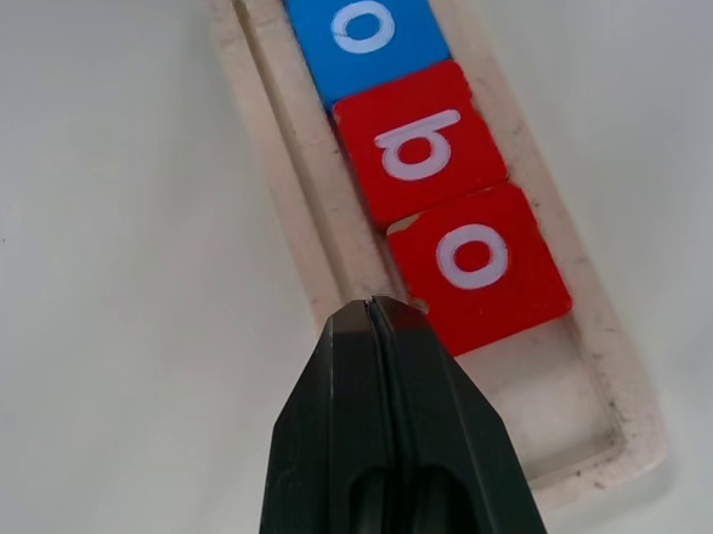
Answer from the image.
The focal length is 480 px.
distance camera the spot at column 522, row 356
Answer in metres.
0.109 m.
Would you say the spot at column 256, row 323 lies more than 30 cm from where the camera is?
No.
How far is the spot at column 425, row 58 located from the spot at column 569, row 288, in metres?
0.064 m.
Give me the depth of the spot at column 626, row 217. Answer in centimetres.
12.3 cm.
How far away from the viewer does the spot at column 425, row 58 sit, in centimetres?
11.7 cm.
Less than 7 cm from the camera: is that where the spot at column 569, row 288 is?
No.
